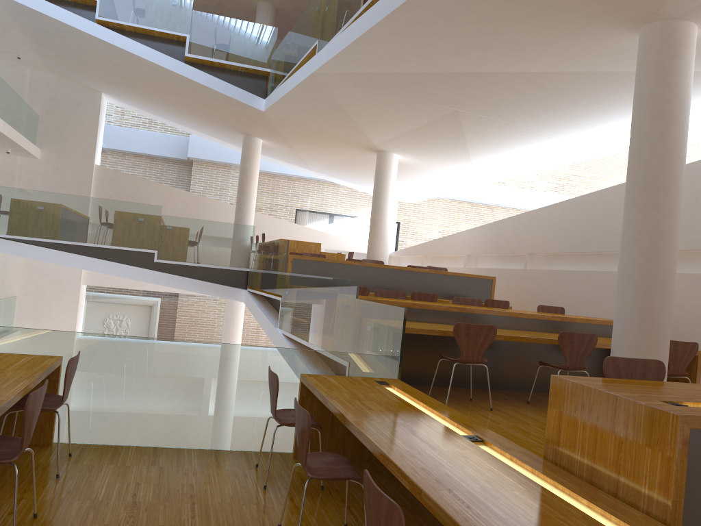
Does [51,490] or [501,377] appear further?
[501,377]

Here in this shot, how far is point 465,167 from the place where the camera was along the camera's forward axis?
38.0 feet

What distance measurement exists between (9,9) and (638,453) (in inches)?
463

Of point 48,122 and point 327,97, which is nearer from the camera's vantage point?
point 327,97

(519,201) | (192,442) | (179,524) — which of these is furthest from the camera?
(519,201)

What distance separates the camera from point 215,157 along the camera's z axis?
15.2 meters

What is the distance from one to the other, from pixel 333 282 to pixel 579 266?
432 cm

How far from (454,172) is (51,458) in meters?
9.71

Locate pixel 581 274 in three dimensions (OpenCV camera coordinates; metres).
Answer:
(3.21, 0.17, 8.45)

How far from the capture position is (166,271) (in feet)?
34.9

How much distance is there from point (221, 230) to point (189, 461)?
6927 millimetres

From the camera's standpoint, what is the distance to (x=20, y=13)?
1030cm

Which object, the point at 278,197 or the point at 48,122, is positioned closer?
the point at 48,122

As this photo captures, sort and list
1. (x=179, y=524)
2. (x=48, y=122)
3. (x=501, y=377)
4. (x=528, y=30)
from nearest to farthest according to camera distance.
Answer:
1. (x=179, y=524)
2. (x=528, y=30)
3. (x=501, y=377)
4. (x=48, y=122)

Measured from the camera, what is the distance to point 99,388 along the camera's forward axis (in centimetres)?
423

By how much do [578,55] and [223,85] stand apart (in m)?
6.60

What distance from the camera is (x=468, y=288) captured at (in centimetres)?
911

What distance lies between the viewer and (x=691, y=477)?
6.94 feet

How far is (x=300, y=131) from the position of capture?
38.2 ft

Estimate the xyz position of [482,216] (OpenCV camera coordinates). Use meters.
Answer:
(2.54, -0.90, 11.72)

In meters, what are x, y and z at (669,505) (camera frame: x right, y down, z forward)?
(1.10, 0.84, 2.09)

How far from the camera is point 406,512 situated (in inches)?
140

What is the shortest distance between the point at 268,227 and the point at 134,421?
36.9 ft
